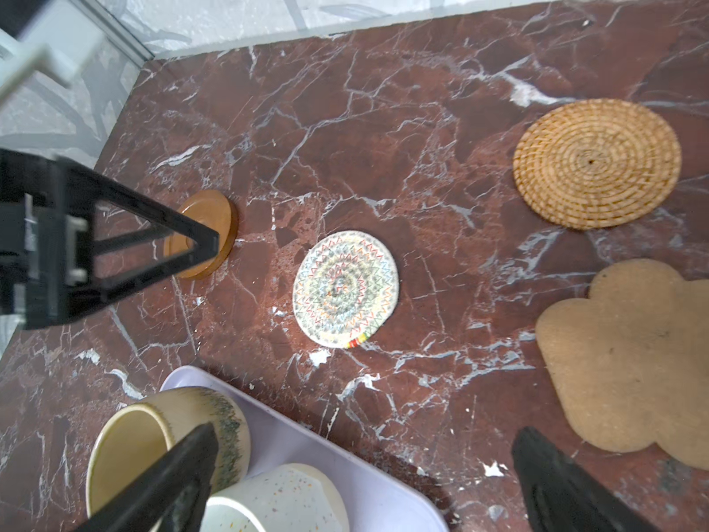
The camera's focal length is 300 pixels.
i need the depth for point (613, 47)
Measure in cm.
Approx. 25.5 cm.
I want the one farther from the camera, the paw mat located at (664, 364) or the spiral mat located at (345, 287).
The spiral mat.
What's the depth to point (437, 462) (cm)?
Approx. 21.9 cm.
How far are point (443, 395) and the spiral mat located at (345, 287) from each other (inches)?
Approx. 4.7 in.
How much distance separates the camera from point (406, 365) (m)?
Approx. 0.247 m.
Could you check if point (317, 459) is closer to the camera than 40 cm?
Yes.
